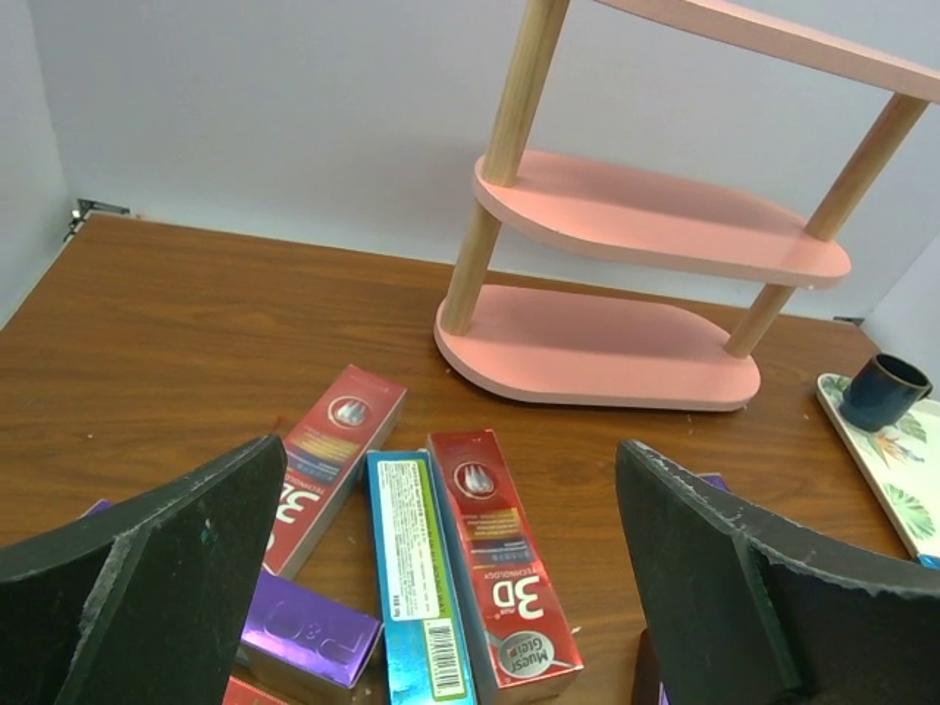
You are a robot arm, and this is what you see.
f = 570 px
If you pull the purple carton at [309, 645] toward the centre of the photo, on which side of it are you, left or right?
Right

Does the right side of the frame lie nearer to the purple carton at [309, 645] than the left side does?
No

